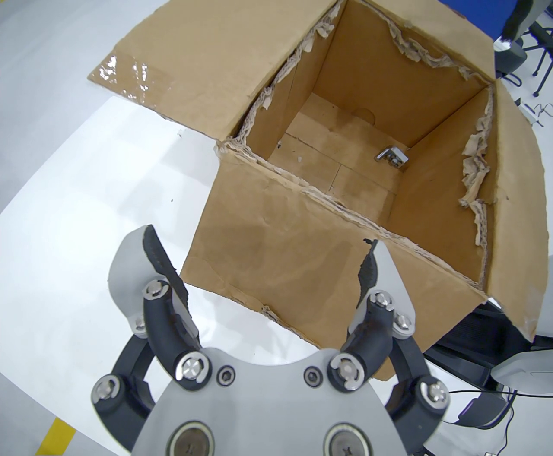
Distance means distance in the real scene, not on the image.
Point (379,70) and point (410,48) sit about 1.9 in from each other.
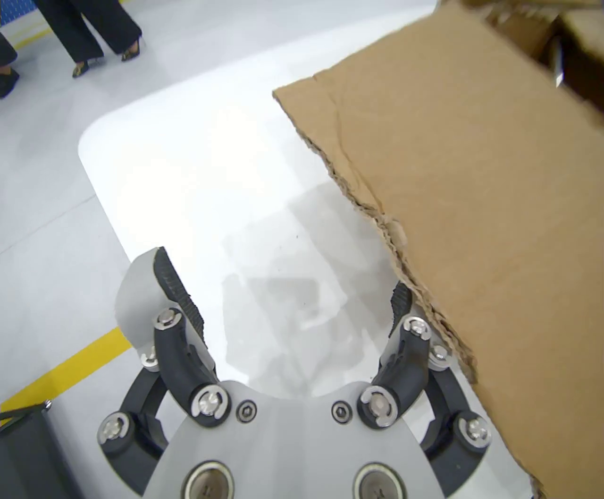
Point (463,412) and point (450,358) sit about 0.7 in from each other.
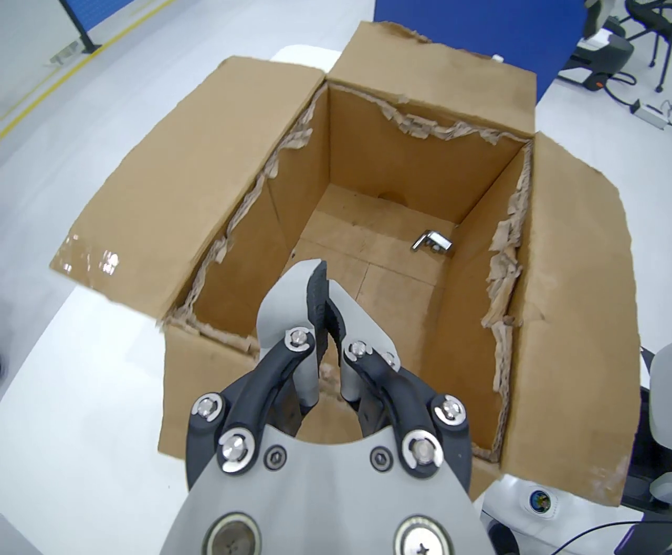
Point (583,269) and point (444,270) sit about 6.7 in from each other.
